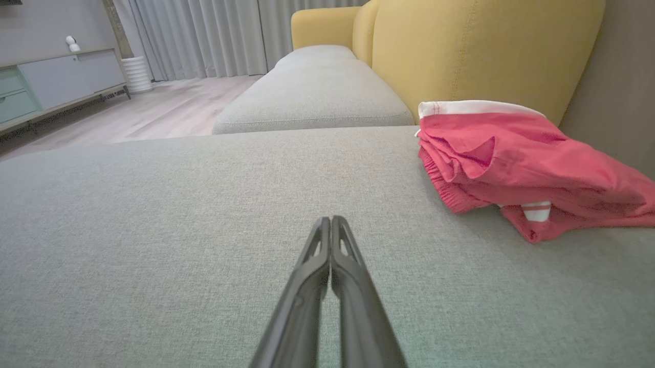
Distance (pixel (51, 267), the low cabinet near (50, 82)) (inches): 104.0
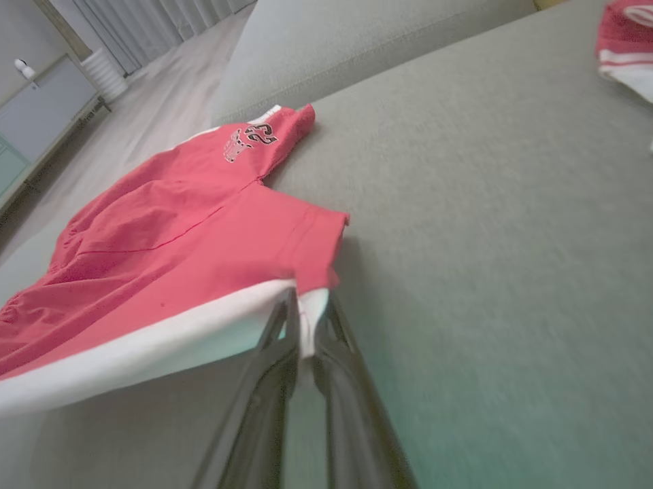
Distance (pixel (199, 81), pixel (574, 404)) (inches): 97.2
